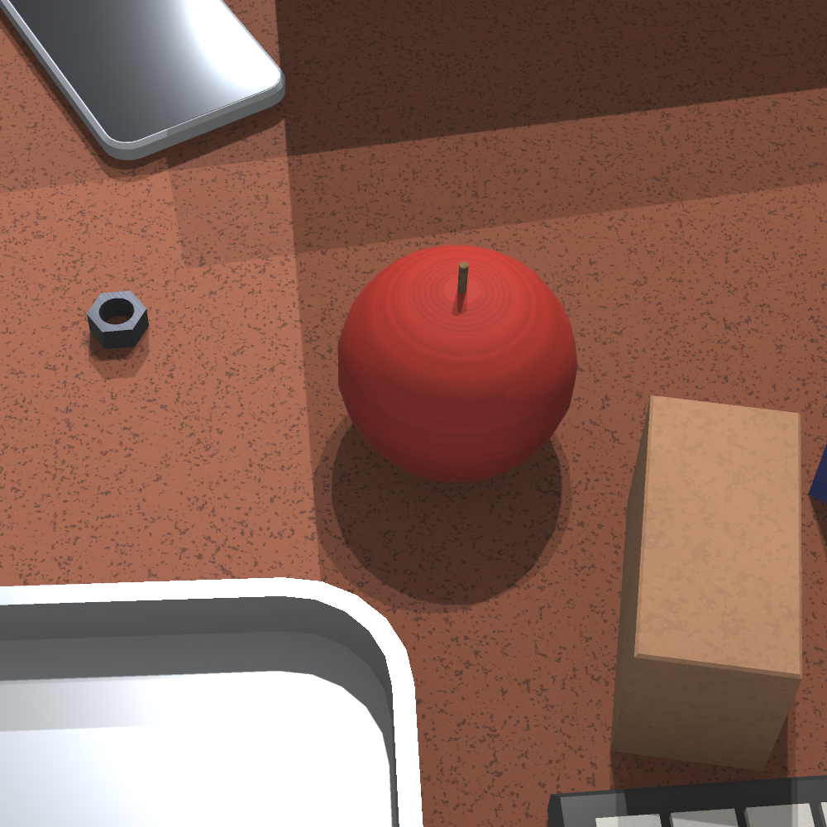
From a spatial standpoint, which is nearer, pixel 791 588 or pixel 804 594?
pixel 791 588

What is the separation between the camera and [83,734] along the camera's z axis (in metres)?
0.448

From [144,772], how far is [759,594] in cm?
16.4

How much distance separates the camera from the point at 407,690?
0.437 meters

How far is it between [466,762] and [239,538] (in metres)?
0.094

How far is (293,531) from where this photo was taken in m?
0.492

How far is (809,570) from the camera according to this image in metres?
0.488

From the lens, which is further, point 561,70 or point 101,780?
point 561,70

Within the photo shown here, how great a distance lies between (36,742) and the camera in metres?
0.446

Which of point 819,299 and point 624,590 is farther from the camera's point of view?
point 819,299

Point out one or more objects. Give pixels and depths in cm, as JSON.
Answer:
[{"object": "box", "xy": [710, 585], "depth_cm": 42.3}]

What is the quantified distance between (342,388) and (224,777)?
0.113 meters

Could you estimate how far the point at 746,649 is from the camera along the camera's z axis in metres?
0.413

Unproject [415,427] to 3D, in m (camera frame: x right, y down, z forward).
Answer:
(0.001, 0.004, 0.464)

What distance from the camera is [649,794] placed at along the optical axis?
42.9 centimetres

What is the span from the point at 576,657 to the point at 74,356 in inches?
7.20

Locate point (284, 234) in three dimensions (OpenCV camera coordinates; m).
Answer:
(-0.043, -0.059, 0.563)

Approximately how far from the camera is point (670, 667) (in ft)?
1.355
